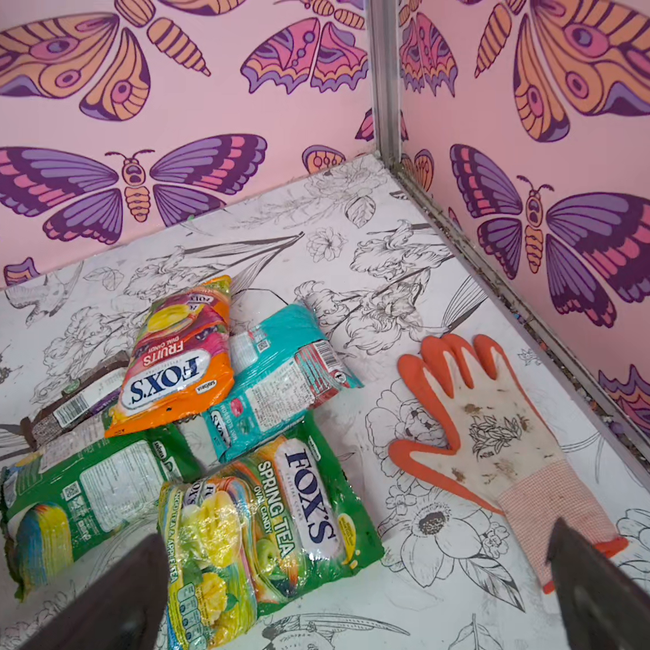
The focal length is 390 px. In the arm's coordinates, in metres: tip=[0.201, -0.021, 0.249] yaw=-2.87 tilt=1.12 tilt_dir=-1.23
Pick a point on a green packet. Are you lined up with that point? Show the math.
Green packet: at (267, 530)
Spot straight below the gripper: (407, 617)
Offset right in the picture: about -0.102 m
Offset up in the picture: about 0.052 m
Picture right, in the arm's axes = (cos(yaw), sin(yaw)) = (cos(-2.87), sin(-2.87)) = (-0.963, -0.268)
Picture up, in the arm's axes = (-sin(yaw), cos(yaw)) = (0.268, -0.963)
Move = offset right * picture right + offset up * picture up = -0.102 * (-0.963, -0.268) + 0.052 * (0.268, -0.963) = (0.112, -0.023) m
New position = tip + move = (0.201, -0.021) + (0.112, -0.023) = (0.313, -0.044) m
Length of the move = sqrt(0.112^2 + (-0.023)^2) = 0.114 m
Lined up (within 0.02 m)? 0.114 >= 0.02, so no
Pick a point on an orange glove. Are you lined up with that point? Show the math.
Orange glove: at (503, 465)
Spot straight below the gripper: (407, 617)
Offset right in the picture: about 0.090 m
Offset up in the picture: about 0.096 m
Picture right, in the arm's axes = (cos(yaw), sin(yaw)) = (cos(-2.87), sin(-2.87)) = (-0.963, -0.268)
Picture up, in the arm's axes = (-sin(yaw), cos(yaw)) = (0.268, -0.963)
Move = offset right * picture right + offset up * picture up = 0.090 * (-0.963, -0.268) + 0.096 * (0.268, -0.963) = (-0.061, -0.117) m
New position = tip + move = (0.201, -0.021) + (-0.061, -0.117) = (0.140, -0.138) m
Length of the move = sqrt((-0.061)^2 + (-0.117)^2) = 0.132 m
Lined up (within 0.02 m)? 0.132 >= 0.02, so no
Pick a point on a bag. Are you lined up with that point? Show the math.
Bag: at (179, 377)
Spot straight below the gripper: (407, 617)
Offset right in the picture: about -0.202 m
Offset up in the picture: about 0.182 m
Picture right, in the arm's axes = (cos(yaw), sin(yaw)) = (cos(-2.87), sin(-2.87)) = (-0.963, -0.268)
Picture up, in the arm's axes = (-sin(yaw), cos(yaw)) = (0.268, -0.963)
Move = offset right * picture right + offset up * picture up = -0.202 * (-0.963, -0.268) + 0.182 * (0.268, -0.963) = (0.243, -0.121) m
New position = tip + move = (0.201, -0.021) + (0.243, -0.121) = (0.444, -0.142) m
Length of the move = sqrt(0.243^2 + (-0.121)^2) = 0.271 m
Lined up (within 0.02 m)? 0.271 >= 0.02, so no
